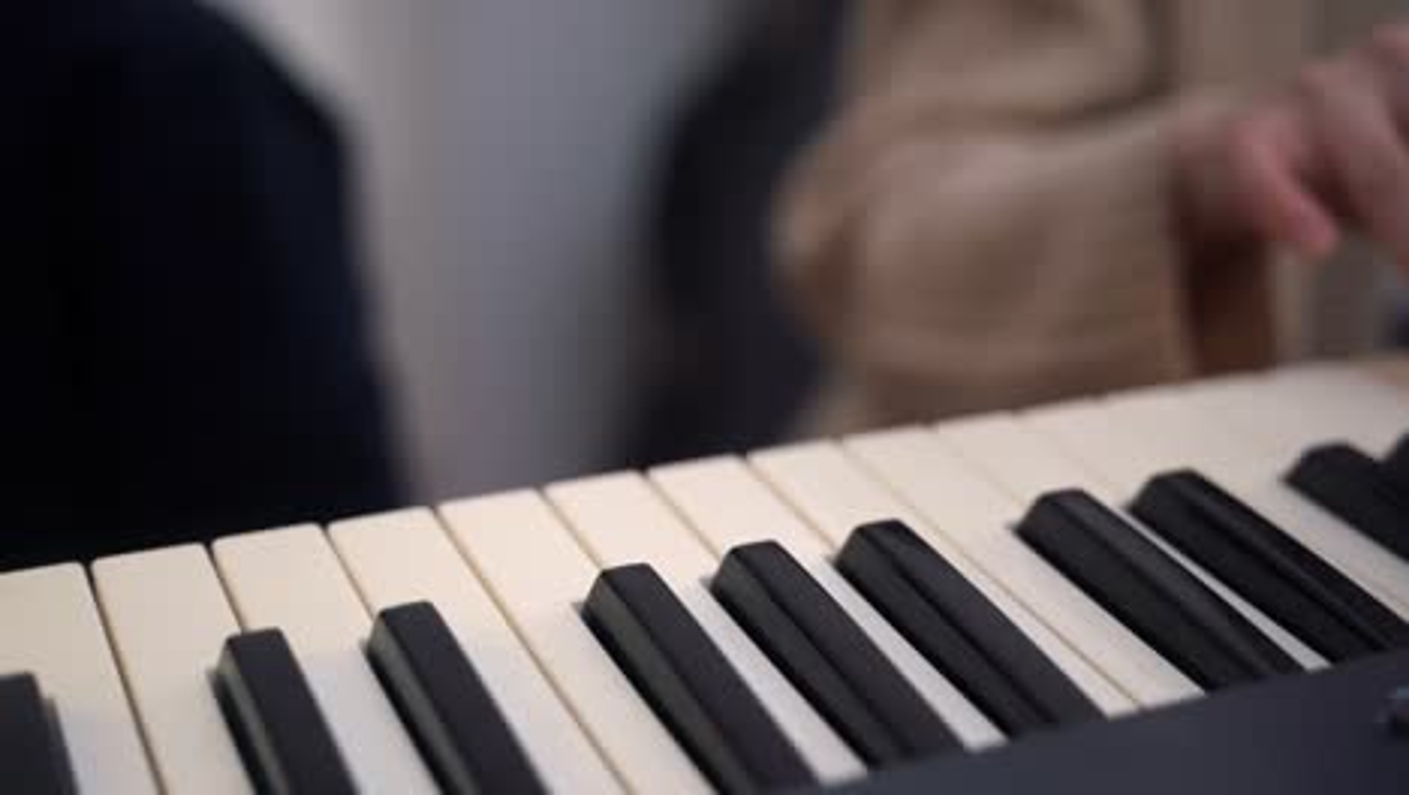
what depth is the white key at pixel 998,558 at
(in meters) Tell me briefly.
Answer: Approximately 0.709 meters.
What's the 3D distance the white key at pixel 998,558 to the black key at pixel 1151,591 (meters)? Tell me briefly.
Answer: Roughly 0.039 meters.
